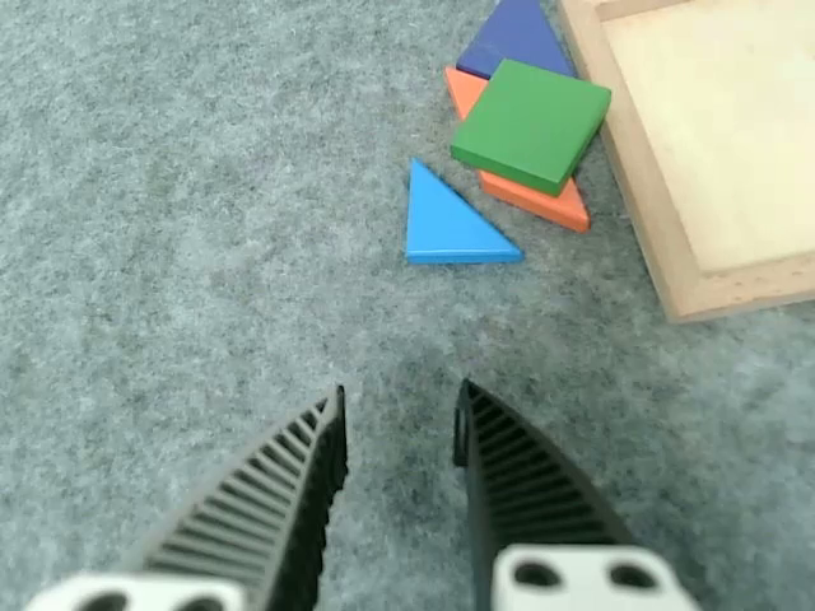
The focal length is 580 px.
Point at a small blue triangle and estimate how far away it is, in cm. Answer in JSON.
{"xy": [448, 232], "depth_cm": 16.1}
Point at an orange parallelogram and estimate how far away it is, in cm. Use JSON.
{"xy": [564, 209], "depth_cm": 15.8}
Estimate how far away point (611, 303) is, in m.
0.15
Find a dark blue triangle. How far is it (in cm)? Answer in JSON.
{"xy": [516, 32], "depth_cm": 18.4}
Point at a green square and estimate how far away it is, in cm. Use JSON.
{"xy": [532, 121], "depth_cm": 16.3}
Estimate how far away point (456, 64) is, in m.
0.18
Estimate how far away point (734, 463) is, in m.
0.14
